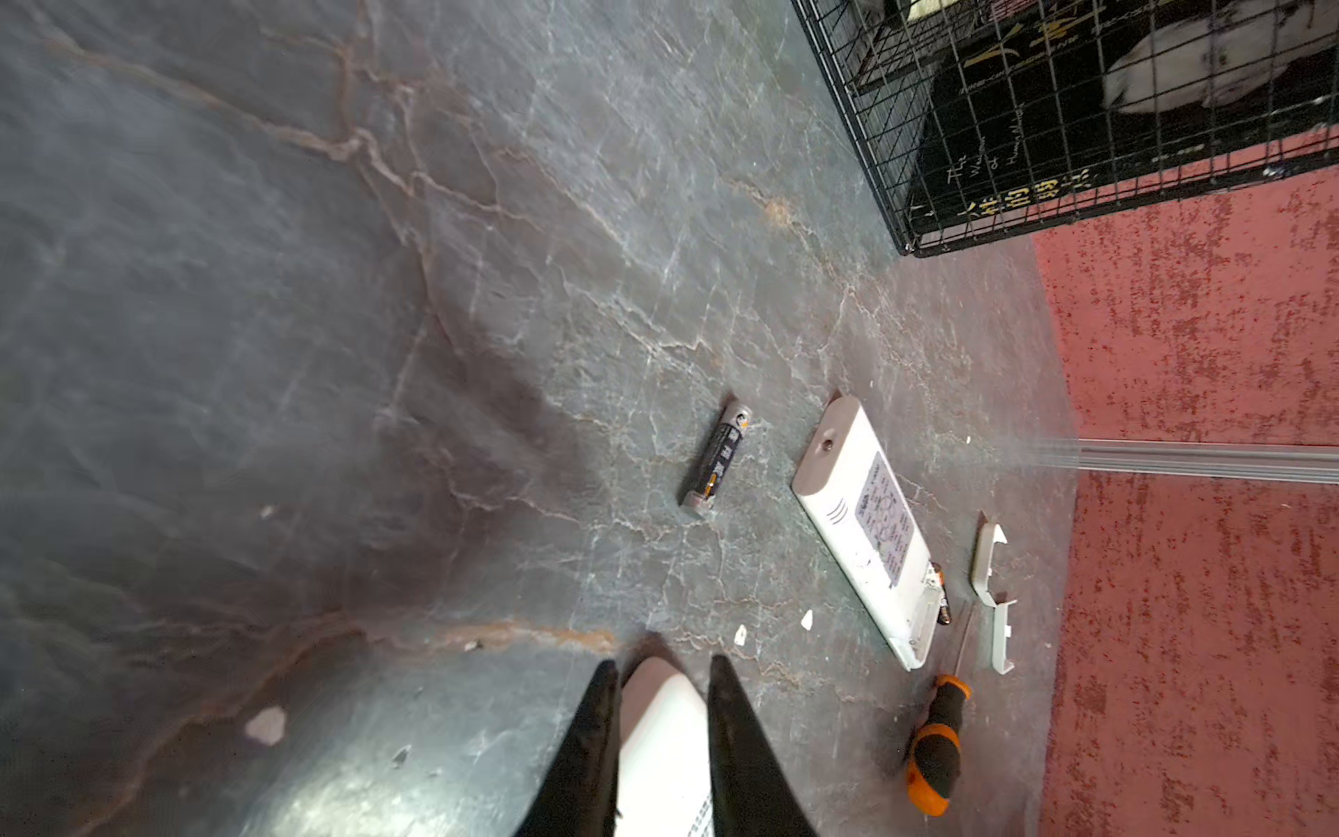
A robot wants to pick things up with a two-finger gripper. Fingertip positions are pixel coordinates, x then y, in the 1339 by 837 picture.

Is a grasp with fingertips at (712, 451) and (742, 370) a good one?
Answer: No

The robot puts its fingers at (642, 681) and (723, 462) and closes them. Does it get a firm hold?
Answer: No

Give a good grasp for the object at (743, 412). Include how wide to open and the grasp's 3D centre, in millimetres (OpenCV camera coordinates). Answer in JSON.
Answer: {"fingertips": [[686, 428], [732, 478]], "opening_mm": 30, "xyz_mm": [16, 13, 168]}

